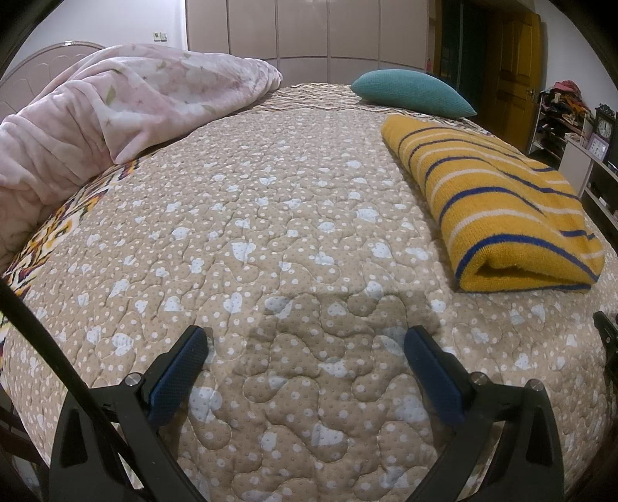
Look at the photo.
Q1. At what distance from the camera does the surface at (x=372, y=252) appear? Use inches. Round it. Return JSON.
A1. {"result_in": 6}

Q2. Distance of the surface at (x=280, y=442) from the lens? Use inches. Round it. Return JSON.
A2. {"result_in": 3}

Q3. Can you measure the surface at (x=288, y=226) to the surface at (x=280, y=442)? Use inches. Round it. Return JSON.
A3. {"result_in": 6}

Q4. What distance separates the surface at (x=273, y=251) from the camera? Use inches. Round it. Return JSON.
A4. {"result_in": 6}

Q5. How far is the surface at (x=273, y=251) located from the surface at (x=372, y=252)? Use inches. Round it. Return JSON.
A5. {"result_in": 3}

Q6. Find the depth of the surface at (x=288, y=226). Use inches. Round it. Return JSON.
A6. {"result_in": 7}

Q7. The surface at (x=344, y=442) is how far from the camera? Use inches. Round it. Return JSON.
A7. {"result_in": 3}

